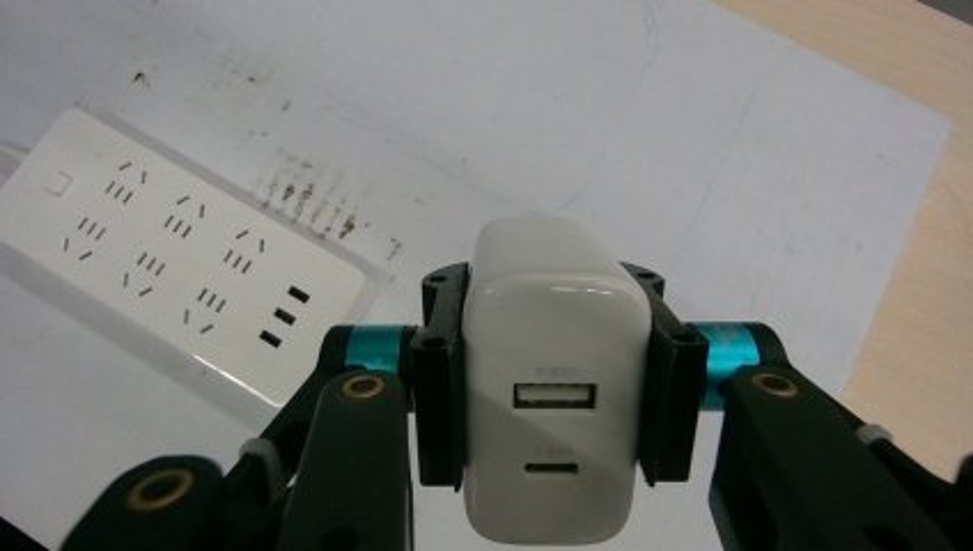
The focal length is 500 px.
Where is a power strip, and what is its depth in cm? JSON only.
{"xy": [205, 272], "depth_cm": 27.7}
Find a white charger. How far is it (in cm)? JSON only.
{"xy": [556, 313], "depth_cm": 7.7}
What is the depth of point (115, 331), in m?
0.299
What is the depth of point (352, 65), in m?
0.334
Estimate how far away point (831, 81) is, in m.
0.332
